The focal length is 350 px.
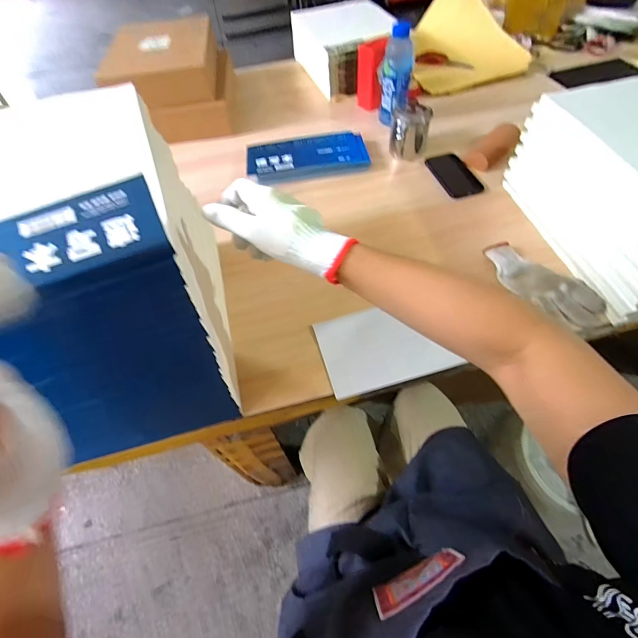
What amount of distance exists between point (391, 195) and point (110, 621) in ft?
4.60

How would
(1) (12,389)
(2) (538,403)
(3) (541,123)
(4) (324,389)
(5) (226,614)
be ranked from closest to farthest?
(1) (12,389)
(2) (538,403)
(4) (324,389)
(3) (541,123)
(5) (226,614)

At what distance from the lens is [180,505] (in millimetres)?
1182

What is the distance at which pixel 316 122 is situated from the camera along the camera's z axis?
1023mm

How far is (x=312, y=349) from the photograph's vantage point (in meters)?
0.58

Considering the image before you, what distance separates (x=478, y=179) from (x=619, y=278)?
0.36m

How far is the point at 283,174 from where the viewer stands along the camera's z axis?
0.79 metres

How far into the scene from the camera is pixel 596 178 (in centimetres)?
54.1

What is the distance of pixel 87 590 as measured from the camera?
3.472 feet

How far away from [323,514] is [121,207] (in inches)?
20.63

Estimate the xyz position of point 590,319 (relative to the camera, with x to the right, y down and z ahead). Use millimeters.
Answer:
(437, 1, 563)

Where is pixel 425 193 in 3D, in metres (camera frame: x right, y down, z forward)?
(0.226, -0.266, 0.743)

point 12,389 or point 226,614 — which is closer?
point 12,389

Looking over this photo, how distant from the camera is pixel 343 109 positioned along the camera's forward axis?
999 mm

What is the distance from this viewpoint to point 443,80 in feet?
3.34

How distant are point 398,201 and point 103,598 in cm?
138.8

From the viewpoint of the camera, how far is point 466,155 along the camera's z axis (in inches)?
31.83

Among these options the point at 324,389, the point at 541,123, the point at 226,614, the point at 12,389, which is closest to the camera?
the point at 12,389

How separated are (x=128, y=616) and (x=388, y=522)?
103.5cm

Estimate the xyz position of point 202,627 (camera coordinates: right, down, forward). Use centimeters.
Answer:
(-33.1, 87.9, 99.9)

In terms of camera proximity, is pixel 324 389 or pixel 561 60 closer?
pixel 324 389

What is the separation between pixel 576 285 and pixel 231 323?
0.58 m
